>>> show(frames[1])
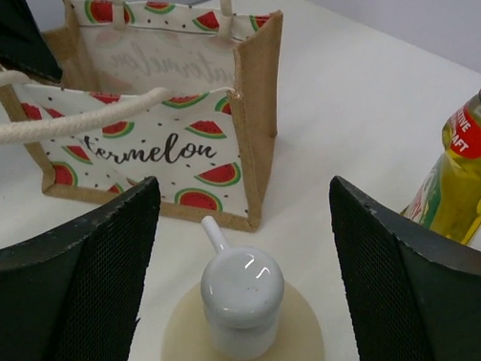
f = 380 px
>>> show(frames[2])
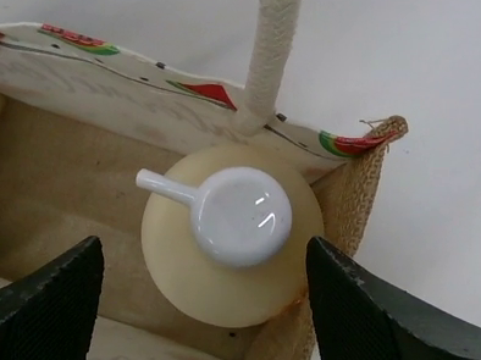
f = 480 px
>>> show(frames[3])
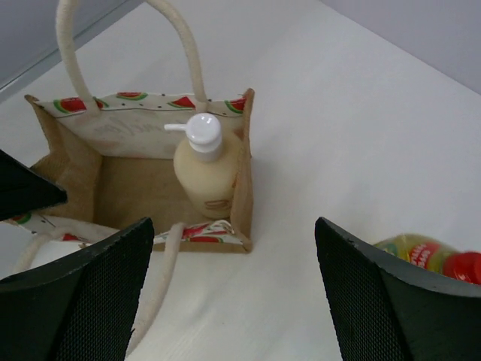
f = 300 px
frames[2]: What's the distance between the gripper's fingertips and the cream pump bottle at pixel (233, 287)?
About 3.8 centimeters.
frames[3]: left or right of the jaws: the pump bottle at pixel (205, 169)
Left.
